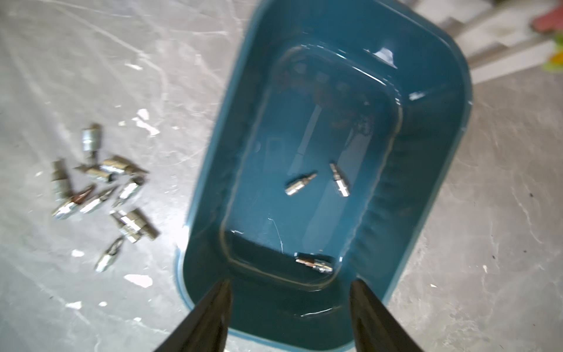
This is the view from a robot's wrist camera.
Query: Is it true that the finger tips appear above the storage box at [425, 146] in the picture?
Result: No.
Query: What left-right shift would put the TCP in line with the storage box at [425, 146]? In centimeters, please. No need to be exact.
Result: Roughly 11 cm right for the storage box at [425, 146].
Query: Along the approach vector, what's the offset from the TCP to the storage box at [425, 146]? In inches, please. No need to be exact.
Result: Estimated 4 in.
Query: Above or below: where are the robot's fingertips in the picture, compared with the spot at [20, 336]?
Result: In the picture, the robot's fingertips are above the spot at [20, 336].
